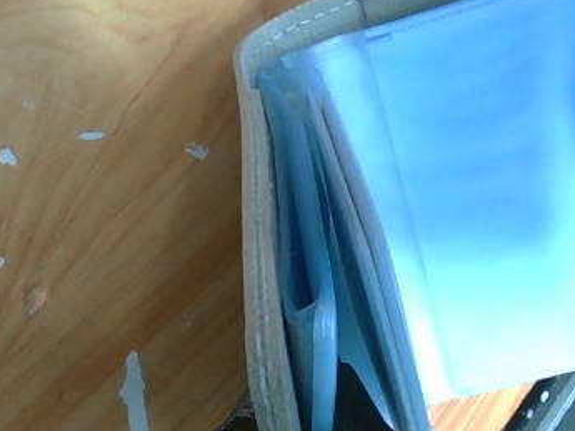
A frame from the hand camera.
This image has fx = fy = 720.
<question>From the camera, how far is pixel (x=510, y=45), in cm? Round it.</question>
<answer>The depth is 13cm.</answer>
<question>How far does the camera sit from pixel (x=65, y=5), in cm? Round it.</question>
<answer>About 12cm from the camera.</answer>
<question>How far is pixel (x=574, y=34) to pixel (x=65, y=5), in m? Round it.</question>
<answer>It comes to 0.09m.</answer>
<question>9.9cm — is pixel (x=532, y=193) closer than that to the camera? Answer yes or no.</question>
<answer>No.</answer>
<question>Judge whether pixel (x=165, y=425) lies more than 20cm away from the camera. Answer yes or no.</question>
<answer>No.</answer>
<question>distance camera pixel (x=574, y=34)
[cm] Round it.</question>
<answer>About 13cm.</answer>
